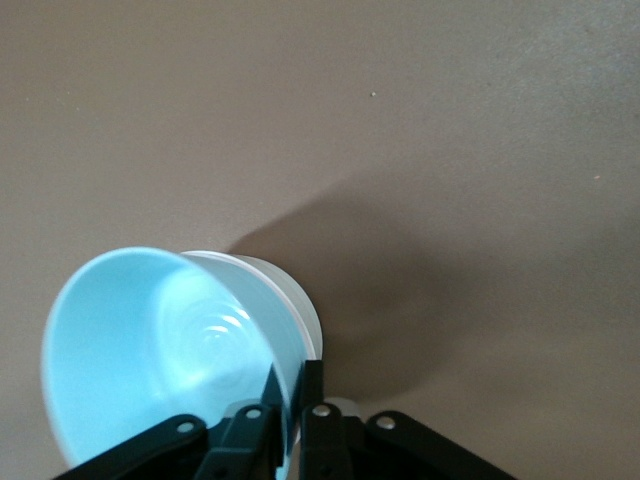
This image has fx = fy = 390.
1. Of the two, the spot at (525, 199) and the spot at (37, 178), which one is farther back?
The spot at (37, 178)
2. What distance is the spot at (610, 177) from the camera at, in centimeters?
17.0 cm
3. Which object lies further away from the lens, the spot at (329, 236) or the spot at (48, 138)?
The spot at (48, 138)
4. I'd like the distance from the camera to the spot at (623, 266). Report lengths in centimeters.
17.2 cm
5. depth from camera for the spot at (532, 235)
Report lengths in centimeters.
18.2 cm
